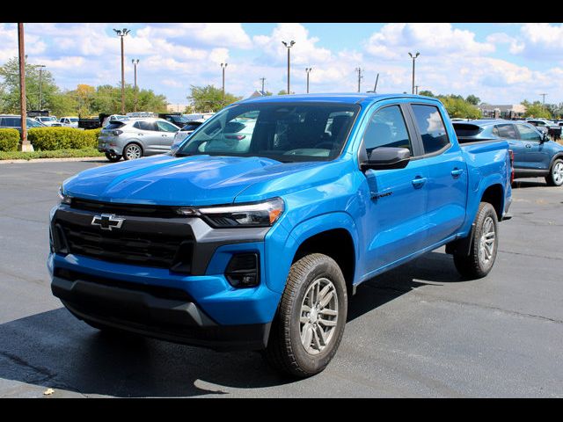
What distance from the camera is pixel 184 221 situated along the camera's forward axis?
371 centimetres

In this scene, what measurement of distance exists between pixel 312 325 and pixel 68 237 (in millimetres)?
1739

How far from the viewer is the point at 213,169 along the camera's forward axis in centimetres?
435

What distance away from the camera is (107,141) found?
23000mm

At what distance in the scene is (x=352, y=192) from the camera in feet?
15.0

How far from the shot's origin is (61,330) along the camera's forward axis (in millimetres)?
5254

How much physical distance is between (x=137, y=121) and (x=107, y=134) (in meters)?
1.23

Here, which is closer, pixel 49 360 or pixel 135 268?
pixel 135 268

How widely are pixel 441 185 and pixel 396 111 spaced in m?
0.86

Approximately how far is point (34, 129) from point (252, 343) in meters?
26.5

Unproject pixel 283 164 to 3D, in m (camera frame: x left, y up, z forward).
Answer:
(-0.02, 0.33, 4.56)

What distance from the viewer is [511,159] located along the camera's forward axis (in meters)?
7.67

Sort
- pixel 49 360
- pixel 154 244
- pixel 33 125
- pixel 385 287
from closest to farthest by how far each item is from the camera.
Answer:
1. pixel 154 244
2. pixel 49 360
3. pixel 385 287
4. pixel 33 125

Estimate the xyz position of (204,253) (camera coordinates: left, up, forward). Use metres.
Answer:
(0.44, -0.25, 3.66)

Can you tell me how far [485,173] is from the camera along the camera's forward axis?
6.84m

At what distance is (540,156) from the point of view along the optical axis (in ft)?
55.5

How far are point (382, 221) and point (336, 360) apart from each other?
3.72ft

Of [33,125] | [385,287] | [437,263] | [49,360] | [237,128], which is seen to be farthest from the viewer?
[33,125]

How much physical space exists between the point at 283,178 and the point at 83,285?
1432 millimetres

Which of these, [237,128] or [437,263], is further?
[437,263]

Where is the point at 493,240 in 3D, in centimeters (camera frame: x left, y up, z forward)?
(-242, -34, 726)

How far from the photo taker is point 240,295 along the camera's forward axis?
3.70 meters

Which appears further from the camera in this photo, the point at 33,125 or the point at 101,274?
the point at 33,125
